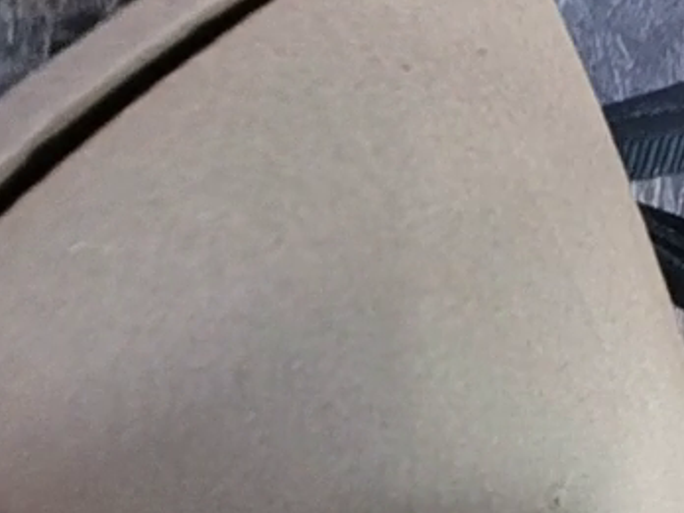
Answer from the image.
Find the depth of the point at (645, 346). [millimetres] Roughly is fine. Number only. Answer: 106
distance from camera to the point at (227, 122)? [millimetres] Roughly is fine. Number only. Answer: 63
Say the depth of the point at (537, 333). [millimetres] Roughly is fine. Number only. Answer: 91
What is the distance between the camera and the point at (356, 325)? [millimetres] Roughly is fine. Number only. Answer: 74
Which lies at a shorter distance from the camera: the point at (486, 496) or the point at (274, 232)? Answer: point at (274, 232)
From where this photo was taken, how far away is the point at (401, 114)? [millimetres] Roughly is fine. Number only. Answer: 74
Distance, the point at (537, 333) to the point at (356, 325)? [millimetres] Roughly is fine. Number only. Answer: 31
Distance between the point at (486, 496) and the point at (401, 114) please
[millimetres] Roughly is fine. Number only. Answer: 52
